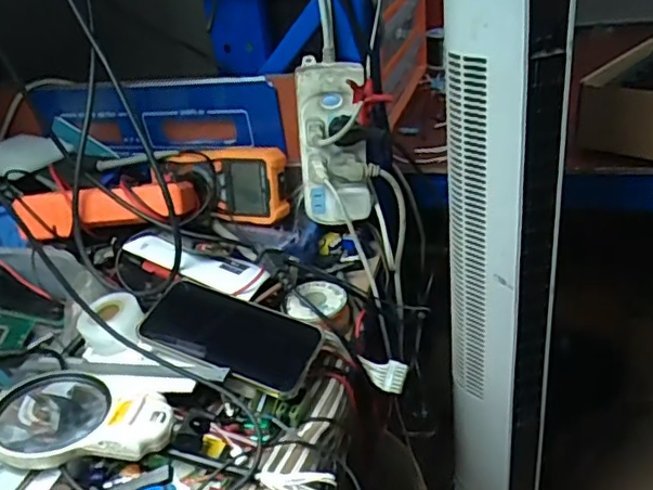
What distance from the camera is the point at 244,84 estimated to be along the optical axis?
0.690 m

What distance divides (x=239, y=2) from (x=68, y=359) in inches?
16.72

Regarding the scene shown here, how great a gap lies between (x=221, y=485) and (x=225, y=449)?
3.3 cm

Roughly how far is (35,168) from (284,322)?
1.133 ft

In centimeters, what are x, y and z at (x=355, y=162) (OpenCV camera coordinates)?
(3.1, -8.9, 68.9)

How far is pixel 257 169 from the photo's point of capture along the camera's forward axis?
70.9 centimetres

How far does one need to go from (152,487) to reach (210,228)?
0.318 metres

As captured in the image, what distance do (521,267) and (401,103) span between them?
552mm

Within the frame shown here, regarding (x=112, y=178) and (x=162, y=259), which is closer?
(x=162, y=259)

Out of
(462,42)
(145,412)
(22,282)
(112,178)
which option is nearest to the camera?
(145,412)

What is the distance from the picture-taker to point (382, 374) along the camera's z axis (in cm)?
63.5

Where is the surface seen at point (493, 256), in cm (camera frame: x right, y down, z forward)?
(18.3, 1.2, 70.1)

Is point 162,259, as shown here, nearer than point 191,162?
Yes

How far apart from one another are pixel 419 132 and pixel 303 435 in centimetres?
50.2

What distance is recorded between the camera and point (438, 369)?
114.2 centimetres

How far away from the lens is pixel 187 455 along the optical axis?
1.666 feet

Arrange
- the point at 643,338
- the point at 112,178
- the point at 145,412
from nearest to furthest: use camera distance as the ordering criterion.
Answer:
the point at 145,412 < the point at 112,178 < the point at 643,338

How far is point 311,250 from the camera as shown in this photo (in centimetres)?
72.3

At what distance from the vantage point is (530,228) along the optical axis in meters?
0.668

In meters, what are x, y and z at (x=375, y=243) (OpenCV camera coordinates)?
(0.059, -0.002, 0.769)

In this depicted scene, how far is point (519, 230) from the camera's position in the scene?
0.673m

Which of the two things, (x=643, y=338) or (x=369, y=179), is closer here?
(x=369, y=179)

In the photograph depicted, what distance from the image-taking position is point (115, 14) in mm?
686
